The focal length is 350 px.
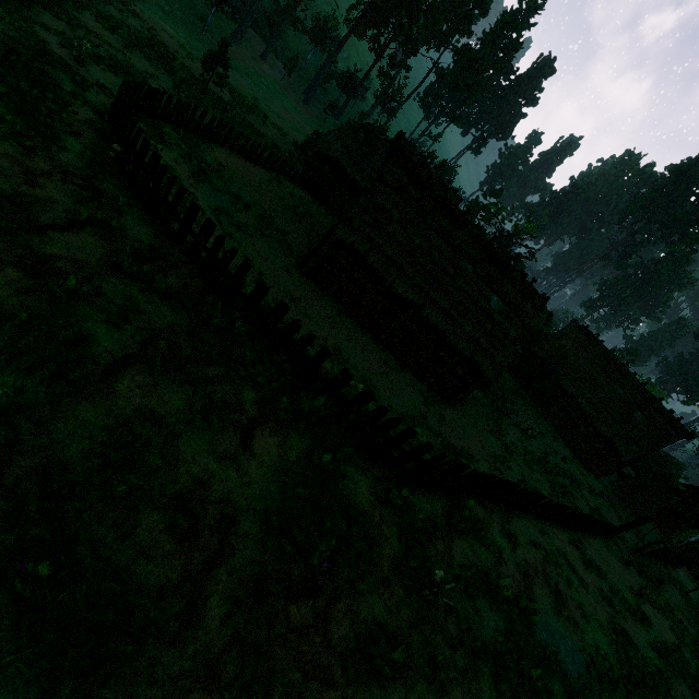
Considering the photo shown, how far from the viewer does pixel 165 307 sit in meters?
6.28

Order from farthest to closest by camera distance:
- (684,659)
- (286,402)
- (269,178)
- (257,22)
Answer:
(257,22) > (269,178) > (684,659) > (286,402)

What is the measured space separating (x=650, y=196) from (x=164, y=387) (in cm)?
9230

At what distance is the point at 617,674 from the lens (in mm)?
10414

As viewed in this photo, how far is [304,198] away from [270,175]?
289 cm

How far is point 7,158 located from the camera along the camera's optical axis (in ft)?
21.1

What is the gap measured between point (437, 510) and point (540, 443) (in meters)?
23.6

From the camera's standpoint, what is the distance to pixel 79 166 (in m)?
8.06

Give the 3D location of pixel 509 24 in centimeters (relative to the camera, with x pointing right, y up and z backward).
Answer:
(2654, 5389, -5797)

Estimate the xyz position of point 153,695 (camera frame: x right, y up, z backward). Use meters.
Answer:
(-1.93, -3.41, -3.45)

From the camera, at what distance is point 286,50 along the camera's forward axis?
59.3 metres

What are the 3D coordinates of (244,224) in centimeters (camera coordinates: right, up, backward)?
(-549, 652, -1822)

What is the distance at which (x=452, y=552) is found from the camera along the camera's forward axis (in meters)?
8.86

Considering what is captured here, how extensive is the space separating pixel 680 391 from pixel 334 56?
86.7 meters

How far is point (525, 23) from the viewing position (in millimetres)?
57906

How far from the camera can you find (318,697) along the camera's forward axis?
456cm

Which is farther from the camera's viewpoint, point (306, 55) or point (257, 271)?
point (306, 55)

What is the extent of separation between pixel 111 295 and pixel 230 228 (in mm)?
12563

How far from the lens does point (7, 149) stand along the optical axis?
6613 millimetres

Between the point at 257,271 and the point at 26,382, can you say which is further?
the point at 257,271

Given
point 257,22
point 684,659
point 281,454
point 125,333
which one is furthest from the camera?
point 257,22

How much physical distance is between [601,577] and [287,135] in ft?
126

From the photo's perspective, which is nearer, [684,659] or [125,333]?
[125,333]
